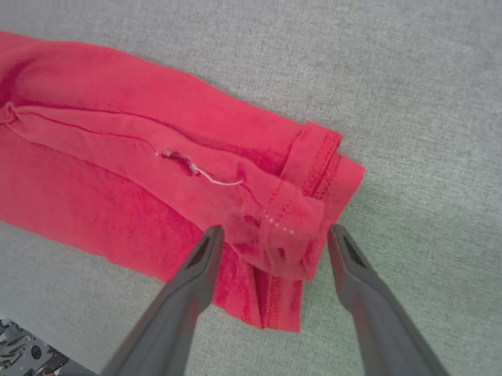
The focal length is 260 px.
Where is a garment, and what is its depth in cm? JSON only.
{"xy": [120, 158], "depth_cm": 14.5}
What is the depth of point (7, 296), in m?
0.196
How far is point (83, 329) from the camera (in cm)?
17.7
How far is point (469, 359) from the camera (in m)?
0.123
